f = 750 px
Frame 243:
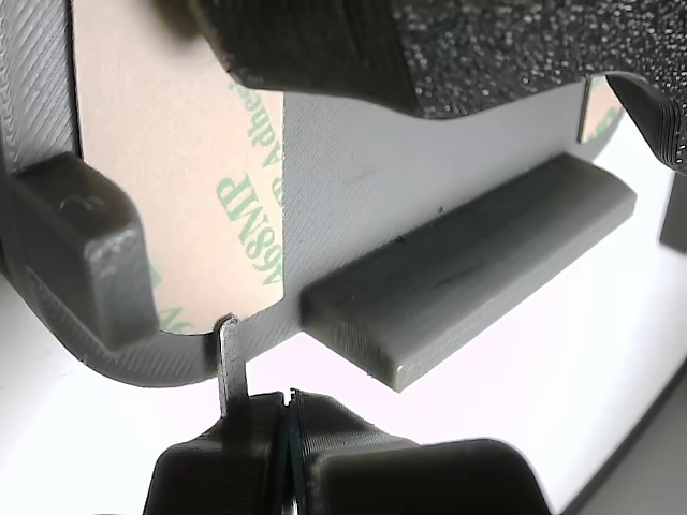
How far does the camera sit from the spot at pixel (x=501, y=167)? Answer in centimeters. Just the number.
15.1
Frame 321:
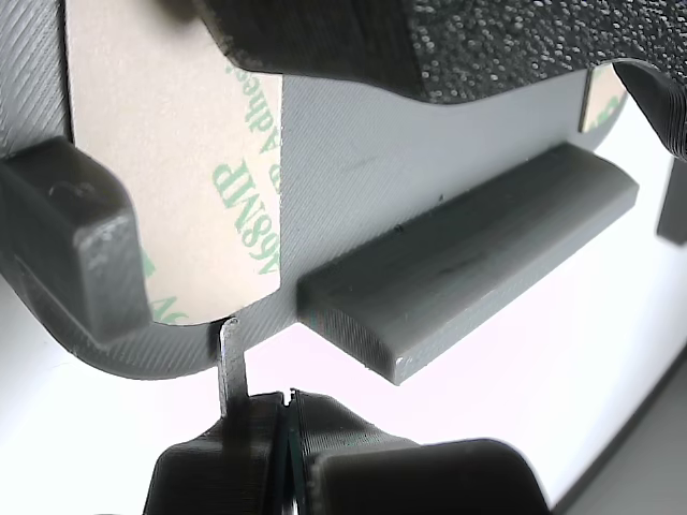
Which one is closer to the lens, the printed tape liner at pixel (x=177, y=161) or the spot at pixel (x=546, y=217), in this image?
printed tape liner at pixel (x=177, y=161)
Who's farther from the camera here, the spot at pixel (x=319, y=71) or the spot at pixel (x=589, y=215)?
spot at pixel (x=589, y=215)
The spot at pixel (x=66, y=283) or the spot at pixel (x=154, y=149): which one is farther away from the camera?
spot at pixel (x=154, y=149)
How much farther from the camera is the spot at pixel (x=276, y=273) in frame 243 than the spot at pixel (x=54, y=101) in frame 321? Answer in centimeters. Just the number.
4.0
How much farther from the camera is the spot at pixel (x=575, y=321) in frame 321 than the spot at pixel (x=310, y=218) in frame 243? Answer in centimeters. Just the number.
29.6
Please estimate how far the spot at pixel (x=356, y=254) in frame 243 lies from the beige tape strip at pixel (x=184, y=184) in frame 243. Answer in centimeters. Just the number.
4.2
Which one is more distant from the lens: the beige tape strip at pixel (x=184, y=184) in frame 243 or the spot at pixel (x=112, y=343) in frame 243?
beige tape strip at pixel (x=184, y=184) in frame 243
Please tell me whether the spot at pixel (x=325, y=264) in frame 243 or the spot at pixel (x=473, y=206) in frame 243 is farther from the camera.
spot at pixel (x=473, y=206) in frame 243
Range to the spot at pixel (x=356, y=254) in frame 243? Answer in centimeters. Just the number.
12.6
